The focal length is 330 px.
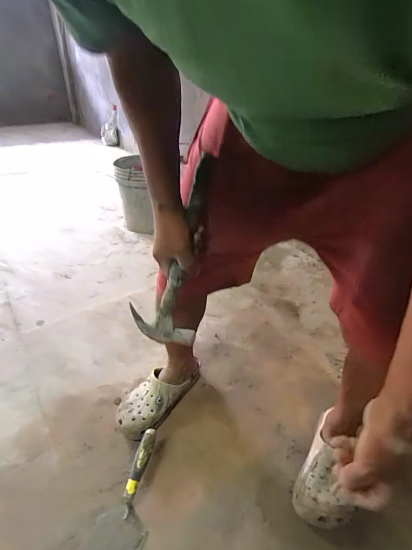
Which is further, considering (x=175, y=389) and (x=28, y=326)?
(x=28, y=326)

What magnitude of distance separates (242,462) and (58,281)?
1089 millimetres

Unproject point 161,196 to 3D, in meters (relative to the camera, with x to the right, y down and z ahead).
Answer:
(-0.072, -0.128, 0.532)

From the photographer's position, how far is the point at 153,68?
48.2cm

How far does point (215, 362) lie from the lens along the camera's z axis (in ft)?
3.41

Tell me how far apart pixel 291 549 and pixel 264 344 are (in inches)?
21.70

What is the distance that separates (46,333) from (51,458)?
17.82 inches

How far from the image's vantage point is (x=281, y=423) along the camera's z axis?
870 mm

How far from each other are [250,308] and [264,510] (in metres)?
0.69

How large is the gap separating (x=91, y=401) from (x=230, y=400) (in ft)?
1.31

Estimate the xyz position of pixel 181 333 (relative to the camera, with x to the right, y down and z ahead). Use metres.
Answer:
(-0.045, 0.109, 0.610)

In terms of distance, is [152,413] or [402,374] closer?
[402,374]

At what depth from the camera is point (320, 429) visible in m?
0.84

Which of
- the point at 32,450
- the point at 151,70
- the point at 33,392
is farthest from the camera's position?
the point at 33,392

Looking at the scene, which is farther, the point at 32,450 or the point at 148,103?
the point at 32,450

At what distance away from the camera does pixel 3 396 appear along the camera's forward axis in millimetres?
935

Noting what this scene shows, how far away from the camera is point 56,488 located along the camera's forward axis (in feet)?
2.48

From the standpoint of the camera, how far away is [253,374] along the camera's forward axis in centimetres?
101.1

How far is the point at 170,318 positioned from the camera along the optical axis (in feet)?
1.94

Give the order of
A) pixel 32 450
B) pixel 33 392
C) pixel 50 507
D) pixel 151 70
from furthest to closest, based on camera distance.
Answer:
1. pixel 33 392
2. pixel 32 450
3. pixel 50 507
4. pixel 151 70

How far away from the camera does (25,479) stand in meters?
0.77

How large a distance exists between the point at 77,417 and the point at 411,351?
85.3 centimetres

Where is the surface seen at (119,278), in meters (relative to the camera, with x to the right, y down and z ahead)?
(-0.393, 0.016, 1.495)
